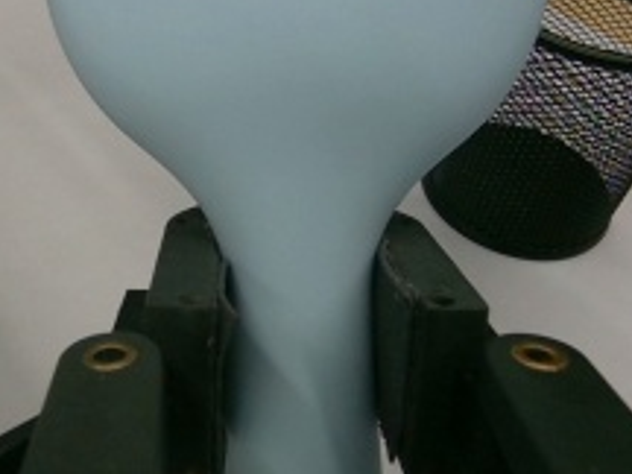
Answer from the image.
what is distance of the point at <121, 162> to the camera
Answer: 281 mm.
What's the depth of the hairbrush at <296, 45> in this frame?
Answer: 67 mm.
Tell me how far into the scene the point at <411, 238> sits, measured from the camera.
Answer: 93 mm.
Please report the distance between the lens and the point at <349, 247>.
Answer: 82 mm.
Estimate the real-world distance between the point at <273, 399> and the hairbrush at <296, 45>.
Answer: 44 mm.
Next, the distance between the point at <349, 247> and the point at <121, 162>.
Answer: 222 mm.
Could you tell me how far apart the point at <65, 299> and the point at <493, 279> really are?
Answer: 166 mm.
